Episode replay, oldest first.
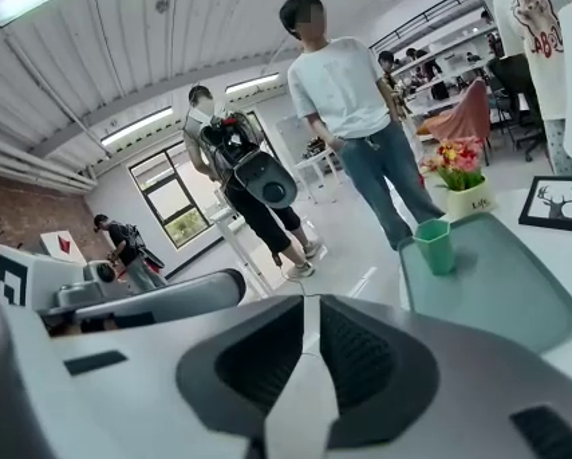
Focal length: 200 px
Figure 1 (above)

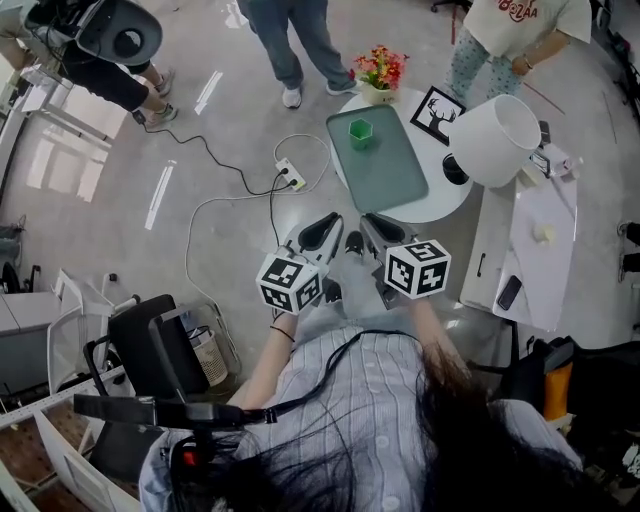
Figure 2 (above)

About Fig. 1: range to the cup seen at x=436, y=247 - 0.3 m.
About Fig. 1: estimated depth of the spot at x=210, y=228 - 4.7 m.
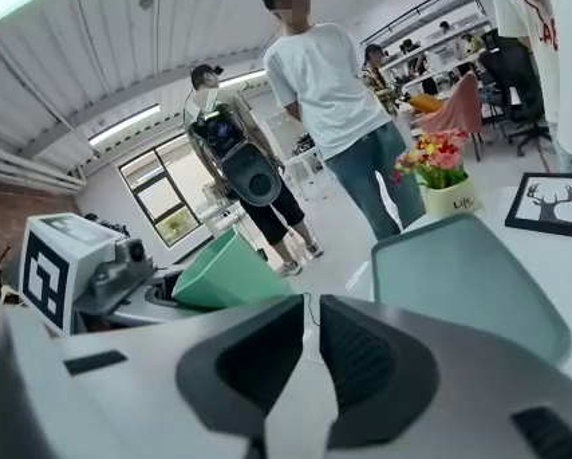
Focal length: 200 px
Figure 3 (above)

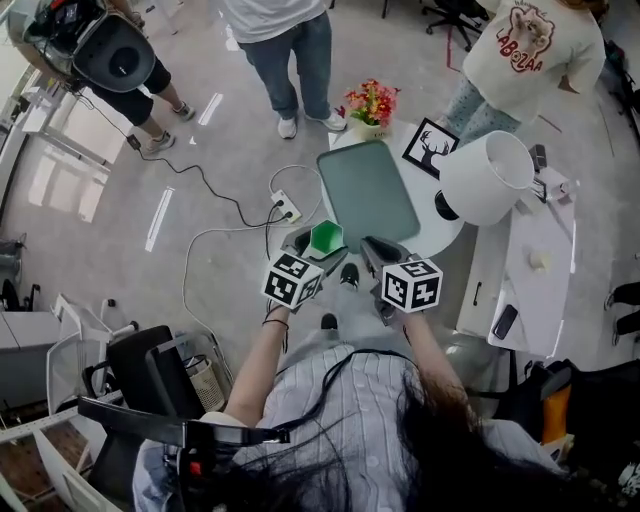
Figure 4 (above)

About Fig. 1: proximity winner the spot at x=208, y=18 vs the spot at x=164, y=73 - The spot at x=208, y=18.
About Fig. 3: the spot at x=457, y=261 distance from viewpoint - 0.3 m.
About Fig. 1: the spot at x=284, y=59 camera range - 3.0 m.
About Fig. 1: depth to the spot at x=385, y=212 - 1.0 m.
